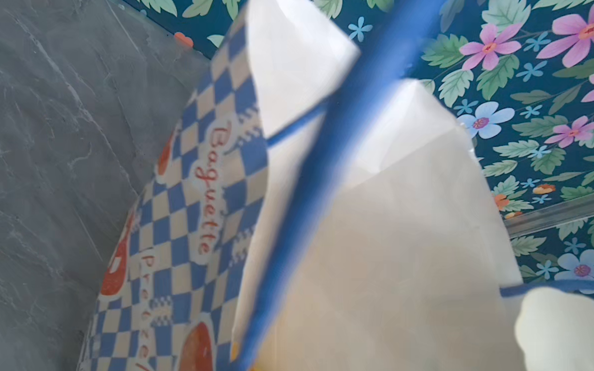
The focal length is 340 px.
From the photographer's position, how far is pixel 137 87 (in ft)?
1.374

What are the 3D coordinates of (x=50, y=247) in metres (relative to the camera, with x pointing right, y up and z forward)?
(-0.232, -0.053, 0.270)

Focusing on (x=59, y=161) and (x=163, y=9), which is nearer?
(x=59, y=161)

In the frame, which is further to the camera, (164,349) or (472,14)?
(472,14)

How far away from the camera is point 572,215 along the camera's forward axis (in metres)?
0.881

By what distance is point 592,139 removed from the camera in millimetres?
728

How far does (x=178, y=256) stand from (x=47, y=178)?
0.274 meters

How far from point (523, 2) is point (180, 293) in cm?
59.0

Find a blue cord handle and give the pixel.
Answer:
(305, 197)

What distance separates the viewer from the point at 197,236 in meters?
0.110

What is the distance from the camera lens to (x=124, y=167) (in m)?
0.359

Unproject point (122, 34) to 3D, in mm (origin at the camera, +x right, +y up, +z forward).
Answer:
(-239, 192, 439)

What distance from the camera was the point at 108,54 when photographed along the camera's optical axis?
16.08 inches

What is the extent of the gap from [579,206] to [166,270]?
0.990 meters

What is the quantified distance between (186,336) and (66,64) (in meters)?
0.395

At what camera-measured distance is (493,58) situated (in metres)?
0.596

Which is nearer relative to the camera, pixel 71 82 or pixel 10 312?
pixel 10 312

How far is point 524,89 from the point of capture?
64.0 cm
